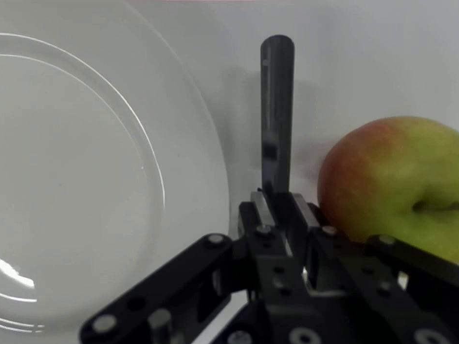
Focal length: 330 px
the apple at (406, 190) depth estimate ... 127 millimeters.
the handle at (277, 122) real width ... 15 millimeters.
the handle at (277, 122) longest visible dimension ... 77 millimeters.
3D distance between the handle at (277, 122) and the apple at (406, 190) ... 64 millimeters.
